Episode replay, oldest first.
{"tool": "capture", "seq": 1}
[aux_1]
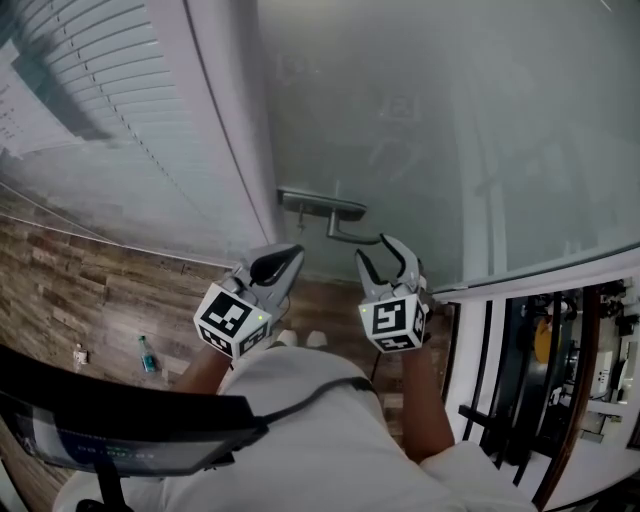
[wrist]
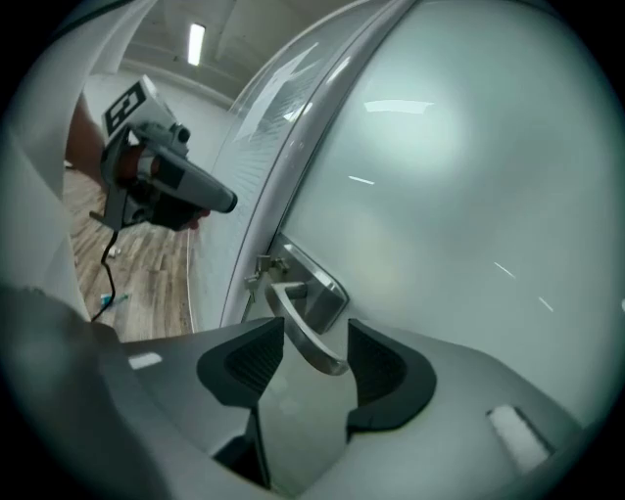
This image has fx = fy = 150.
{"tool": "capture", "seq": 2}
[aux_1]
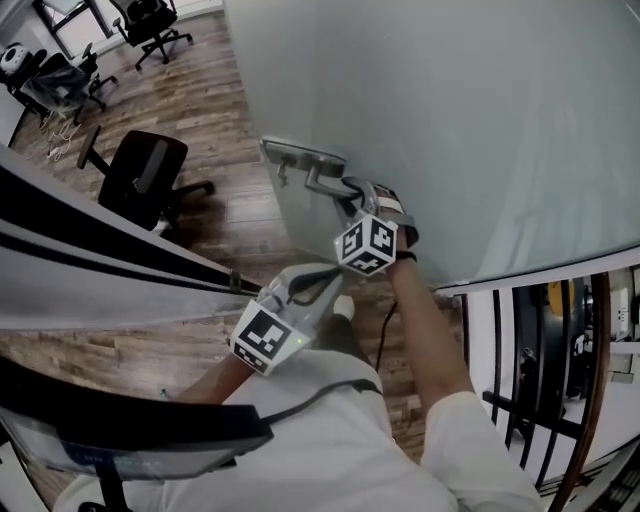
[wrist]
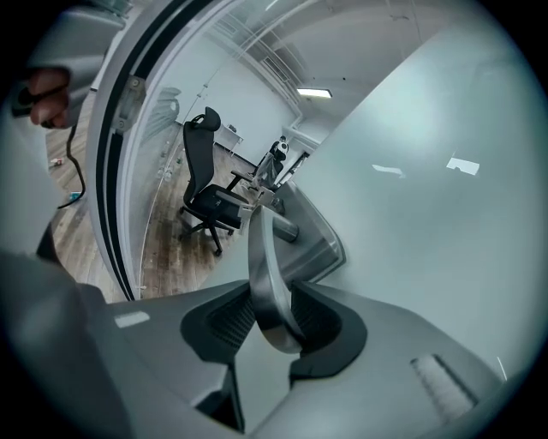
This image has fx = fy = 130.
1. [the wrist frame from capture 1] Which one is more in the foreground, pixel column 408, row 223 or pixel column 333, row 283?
pixel column 408, row 223
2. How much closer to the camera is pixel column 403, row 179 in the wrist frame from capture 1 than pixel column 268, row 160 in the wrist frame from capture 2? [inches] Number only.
91.1
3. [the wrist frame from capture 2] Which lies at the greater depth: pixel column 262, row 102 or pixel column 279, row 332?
pixel column 262, row 102
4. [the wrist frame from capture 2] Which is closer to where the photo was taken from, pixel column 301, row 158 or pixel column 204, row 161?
pixel column 204, row 161
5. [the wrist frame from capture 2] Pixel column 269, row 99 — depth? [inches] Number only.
119.8
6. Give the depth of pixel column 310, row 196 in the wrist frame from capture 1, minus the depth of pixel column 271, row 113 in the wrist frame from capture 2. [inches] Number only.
-122.1
